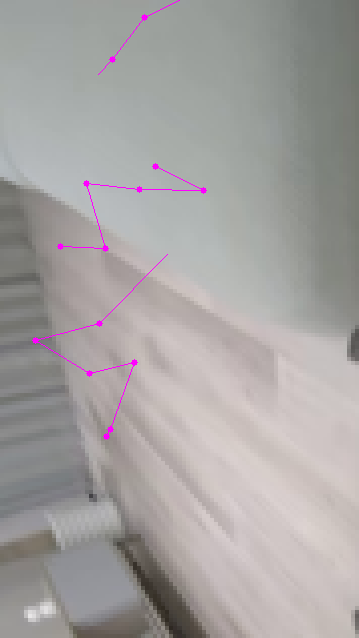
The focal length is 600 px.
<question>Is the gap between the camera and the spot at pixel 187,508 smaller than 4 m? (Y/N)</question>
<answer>Y</answer>
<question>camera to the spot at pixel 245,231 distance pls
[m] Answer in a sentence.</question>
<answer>The range from the camera to the spot at pixel 245,231 is 0.52 m.</answer>
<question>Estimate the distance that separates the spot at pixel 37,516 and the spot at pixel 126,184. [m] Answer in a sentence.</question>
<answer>Taking depth into account, the spot at pixel 37,516 and the spot at pixel 126,184 are 3.61 m apart.</answer>
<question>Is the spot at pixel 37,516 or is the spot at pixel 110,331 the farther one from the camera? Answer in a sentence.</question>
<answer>Measured from the camera, the farther of the spot at pixel 37,516 and the spot at pixel 110,331 is the spot at pixel 37,516.</answer>
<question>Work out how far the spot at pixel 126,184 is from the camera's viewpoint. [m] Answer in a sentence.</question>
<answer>The camera is separated from the spot at pixel 126,184 by 0.74 m.</answer>
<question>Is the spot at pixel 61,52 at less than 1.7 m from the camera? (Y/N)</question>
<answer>Y</answer>
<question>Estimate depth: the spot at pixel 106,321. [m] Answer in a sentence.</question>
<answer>Looking through the camera, the spot at pixel 106,321 is about 2.56 m away.</answer>
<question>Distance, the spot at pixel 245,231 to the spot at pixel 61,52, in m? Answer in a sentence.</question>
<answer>A string stretched from the spot at pixel 245,231 to the spot at pixel 61,52 would measure 0.41 m.</answer>
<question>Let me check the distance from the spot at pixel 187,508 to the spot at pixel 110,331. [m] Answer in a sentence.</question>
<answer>As the crow flies, the spot at pixel 187,508 to the spot at pixel 110,331 is 0.77 m.</answer>
